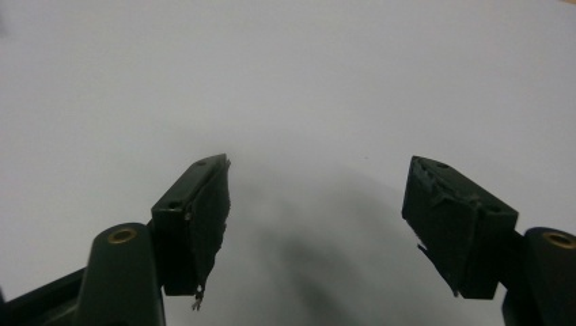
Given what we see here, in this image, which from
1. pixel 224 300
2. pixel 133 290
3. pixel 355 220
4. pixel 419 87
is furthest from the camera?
pixel 419 87

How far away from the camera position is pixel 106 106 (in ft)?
0.54

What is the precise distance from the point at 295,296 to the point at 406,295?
0.05m

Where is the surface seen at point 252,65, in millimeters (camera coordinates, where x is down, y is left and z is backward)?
(-63, 22, -188)

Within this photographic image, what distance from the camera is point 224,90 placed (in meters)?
0.17

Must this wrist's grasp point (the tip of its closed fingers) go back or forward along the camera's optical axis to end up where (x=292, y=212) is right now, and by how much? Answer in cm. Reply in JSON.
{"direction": "forward", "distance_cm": 2.5}

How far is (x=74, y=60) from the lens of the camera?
0.18 meters

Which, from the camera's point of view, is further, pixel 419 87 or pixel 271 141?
pixel 419 87

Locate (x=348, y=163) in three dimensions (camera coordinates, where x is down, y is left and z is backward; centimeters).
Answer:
(0.0, -3.2, -15.3)

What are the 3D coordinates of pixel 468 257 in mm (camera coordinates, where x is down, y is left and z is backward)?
(23, -44, -71)

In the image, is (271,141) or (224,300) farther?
(271,141)

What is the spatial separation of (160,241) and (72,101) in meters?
0.14

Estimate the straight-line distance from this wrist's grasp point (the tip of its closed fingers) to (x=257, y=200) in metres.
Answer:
0.04

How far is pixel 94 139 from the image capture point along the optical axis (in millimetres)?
153

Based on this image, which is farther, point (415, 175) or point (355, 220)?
point (355, 220)

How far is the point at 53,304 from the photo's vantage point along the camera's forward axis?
6.1 centimetres

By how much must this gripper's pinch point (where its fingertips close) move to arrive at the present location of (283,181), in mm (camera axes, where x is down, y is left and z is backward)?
(0, 11, -33)

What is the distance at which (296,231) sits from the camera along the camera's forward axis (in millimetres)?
133

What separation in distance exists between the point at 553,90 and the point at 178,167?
244 mm

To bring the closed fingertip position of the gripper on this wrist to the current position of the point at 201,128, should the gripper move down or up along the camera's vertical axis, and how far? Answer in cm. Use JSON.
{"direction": "up", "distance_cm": 2.7}

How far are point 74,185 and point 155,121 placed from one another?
4.9 cm

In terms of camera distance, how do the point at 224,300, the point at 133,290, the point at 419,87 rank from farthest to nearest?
1. the point at 419,87
2. the point at 224,300
3. the point at 133,290

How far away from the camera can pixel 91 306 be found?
0.05 m

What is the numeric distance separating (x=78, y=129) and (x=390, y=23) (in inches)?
8.71

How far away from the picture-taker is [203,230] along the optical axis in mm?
77

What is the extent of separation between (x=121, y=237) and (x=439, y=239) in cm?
8.1

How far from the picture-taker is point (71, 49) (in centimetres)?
18.8
